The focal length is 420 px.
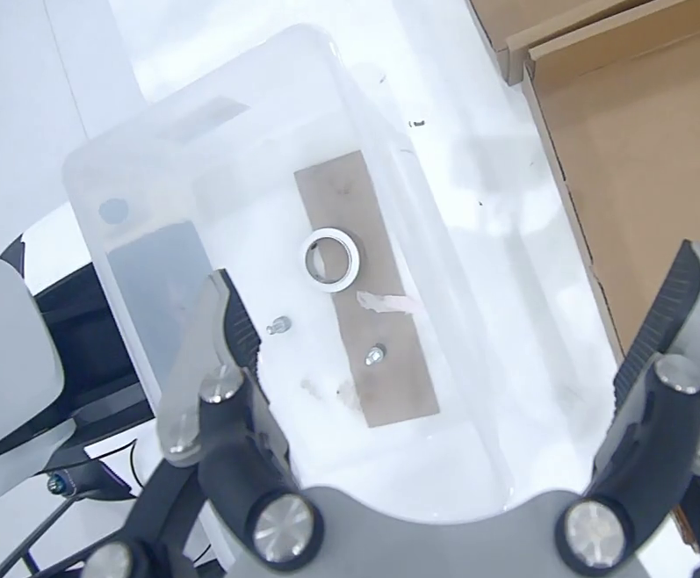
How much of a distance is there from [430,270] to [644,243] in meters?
0.155

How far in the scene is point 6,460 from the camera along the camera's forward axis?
410 mm

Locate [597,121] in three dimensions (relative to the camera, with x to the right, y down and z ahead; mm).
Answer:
(173, -116, 256)

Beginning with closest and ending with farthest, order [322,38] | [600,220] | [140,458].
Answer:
[322,38] < [600,220] < [140,458]

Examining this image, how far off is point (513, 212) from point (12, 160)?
159.0 centimetres

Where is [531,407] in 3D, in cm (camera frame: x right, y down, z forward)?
(14.1, 9.1, 31.2)

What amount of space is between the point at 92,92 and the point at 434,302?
134.6 centimetres

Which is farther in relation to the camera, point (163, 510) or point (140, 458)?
point (140, 458)

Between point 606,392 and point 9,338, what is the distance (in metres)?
0.475

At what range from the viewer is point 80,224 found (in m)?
0.293

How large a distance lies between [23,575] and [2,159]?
1.129 m

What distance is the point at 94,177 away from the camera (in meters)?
0.308

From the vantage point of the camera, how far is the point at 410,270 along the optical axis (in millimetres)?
326

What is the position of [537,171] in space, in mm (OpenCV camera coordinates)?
(138, -85, 281)

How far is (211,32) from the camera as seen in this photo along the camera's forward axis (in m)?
0.345

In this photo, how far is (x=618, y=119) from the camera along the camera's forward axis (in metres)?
0.252

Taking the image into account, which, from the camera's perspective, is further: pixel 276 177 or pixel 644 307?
pixel 276 177

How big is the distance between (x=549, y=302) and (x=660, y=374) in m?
0.242

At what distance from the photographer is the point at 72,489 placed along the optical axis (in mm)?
951

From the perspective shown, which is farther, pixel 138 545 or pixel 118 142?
pixel 118 142

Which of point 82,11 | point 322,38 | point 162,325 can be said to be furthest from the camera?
point 82,11

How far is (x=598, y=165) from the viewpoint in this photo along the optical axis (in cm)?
26.2

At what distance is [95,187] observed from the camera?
30.8 cm
